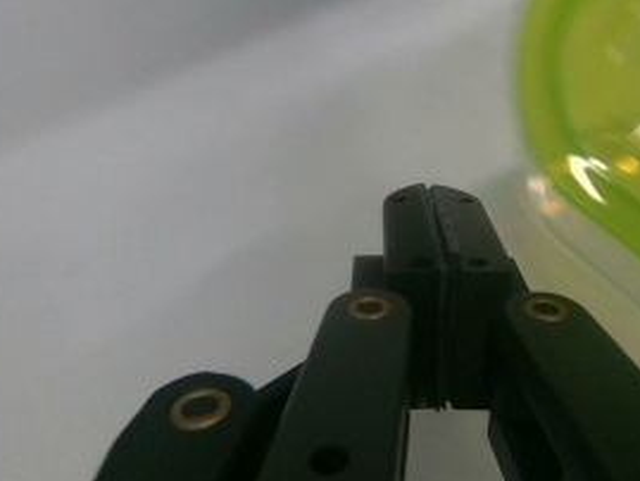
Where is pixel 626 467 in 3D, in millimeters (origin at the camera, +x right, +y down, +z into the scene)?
(30, 22, 46)

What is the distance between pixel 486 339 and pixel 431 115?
0.297 feet

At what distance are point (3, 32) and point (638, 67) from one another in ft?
0.68

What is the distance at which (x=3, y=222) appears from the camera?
154 millimetres

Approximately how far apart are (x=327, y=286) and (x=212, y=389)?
0.07m

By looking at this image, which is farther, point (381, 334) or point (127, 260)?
point (127, 260)

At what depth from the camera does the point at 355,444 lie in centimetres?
5.4

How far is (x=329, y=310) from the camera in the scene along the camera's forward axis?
7.9 cm

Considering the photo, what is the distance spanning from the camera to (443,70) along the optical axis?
0.528 feet

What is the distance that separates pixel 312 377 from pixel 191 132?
113mm

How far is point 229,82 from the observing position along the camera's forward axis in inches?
6.57

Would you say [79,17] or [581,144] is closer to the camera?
[581,144]

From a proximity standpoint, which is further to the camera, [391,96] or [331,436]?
[391,96]

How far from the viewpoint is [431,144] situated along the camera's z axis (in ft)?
0.49

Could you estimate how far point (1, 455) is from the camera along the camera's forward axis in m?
0.13

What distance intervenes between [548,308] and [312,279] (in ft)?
0.23

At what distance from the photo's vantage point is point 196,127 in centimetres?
16.1

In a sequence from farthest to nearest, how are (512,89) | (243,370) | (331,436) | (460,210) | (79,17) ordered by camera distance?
(79,17) > (512,89) > (243,370) > (460,210) > (331,436)

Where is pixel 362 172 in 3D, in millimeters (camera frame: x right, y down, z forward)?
(13, -20, 149)

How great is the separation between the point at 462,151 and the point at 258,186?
60 mm

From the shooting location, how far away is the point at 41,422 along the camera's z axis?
0.427 ft

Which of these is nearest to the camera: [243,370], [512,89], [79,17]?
[243,370]

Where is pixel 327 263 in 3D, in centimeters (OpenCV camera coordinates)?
(0.2, 0.6, 13.8)
